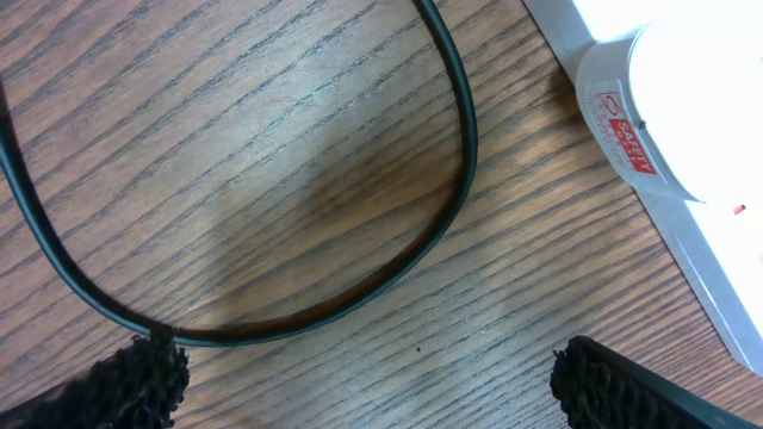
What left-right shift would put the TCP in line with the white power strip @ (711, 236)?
10.6 cm to the right
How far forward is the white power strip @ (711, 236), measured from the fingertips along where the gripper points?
about 3.7 cm
